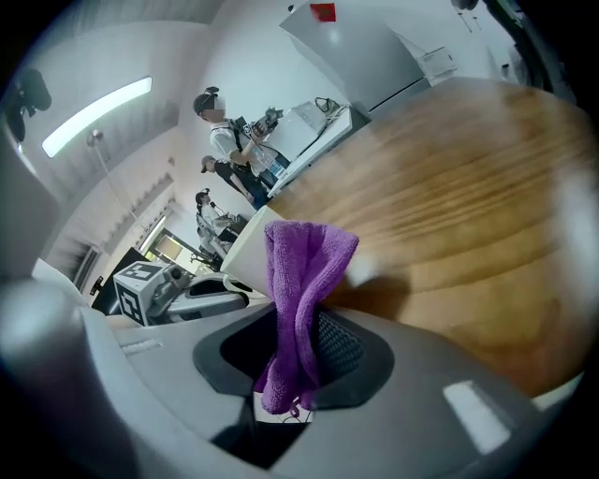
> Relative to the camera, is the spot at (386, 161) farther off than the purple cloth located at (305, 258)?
yes
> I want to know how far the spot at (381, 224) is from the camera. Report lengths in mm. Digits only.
140
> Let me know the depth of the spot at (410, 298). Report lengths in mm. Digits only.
81
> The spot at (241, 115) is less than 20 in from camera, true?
no
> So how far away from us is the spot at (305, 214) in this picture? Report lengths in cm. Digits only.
30.4
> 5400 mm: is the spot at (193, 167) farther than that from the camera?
no
